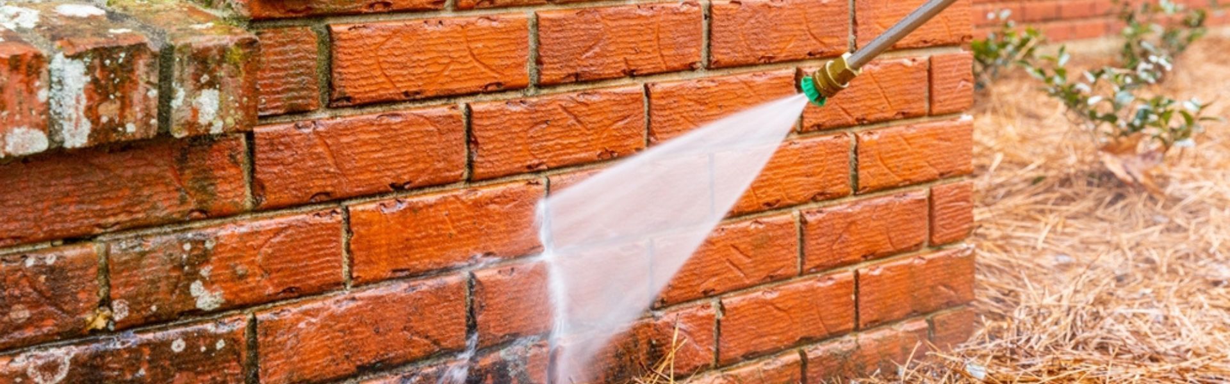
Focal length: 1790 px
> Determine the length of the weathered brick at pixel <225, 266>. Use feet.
approx. 0.6 ft
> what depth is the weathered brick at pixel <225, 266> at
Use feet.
approx. 4.9 ft
